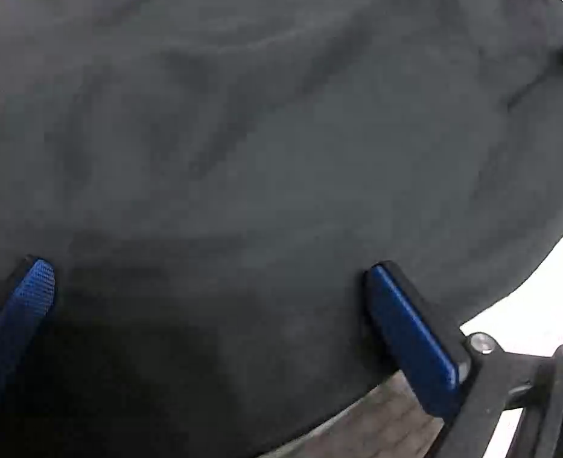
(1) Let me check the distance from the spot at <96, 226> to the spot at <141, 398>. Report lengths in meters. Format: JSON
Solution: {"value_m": 0.061}
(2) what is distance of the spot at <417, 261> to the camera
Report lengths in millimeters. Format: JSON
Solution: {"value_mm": 139}
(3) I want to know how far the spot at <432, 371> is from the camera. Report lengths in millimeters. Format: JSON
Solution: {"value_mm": 83}
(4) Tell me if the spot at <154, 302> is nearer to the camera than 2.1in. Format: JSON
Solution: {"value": false}
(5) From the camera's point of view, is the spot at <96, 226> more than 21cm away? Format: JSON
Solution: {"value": false}
